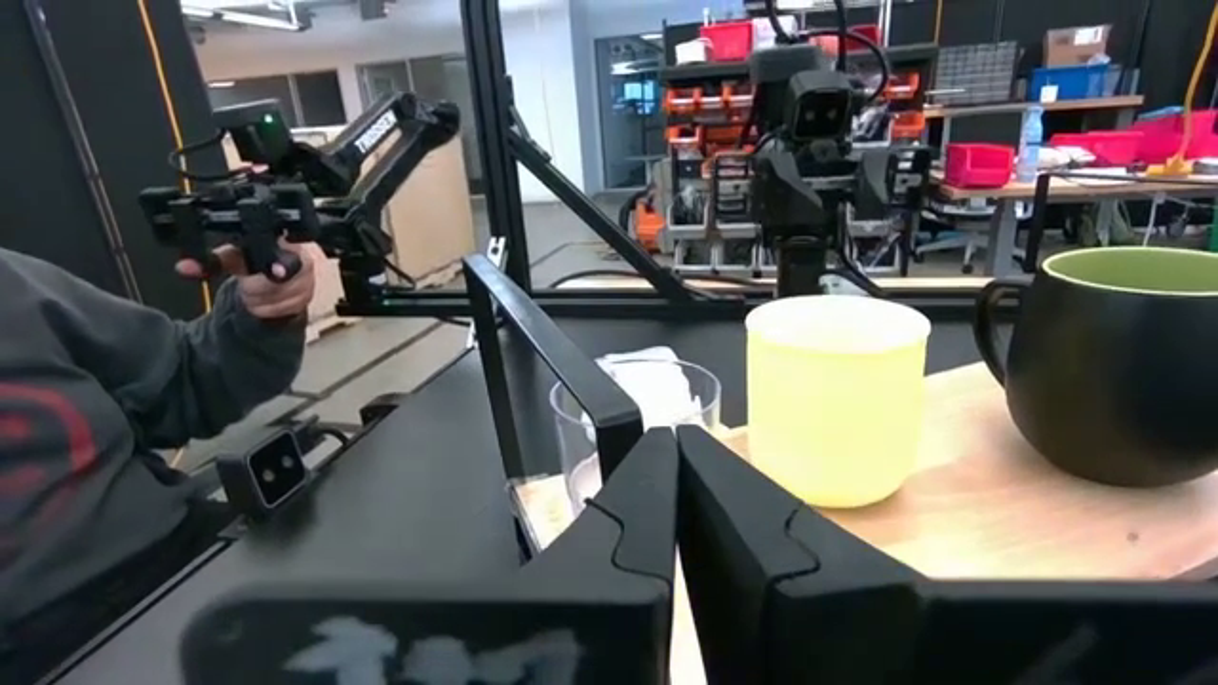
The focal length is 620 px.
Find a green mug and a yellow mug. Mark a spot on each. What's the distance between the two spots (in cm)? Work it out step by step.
Green mug: pixel (1106, 373), depth: about 28.5 cm
Yellow mug: pixel (834, 343), depth: about 28.7 cm
Difference across the image: about 12.8 cm
Depth difference = 28.7 - 28.5 = 0.2 cm
Distance = sqrt(difference across the image^2 + depth difference^2) = sqrt(12.8^2 + 0.2^2) = 12.8 cm
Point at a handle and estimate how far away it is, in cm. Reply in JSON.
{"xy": [1003, 286], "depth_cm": 36.0}
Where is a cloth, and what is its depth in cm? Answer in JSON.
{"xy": [128, 381], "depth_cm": 61.2}
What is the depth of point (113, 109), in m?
1.863
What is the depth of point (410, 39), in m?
4.343
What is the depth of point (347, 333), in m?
3.312
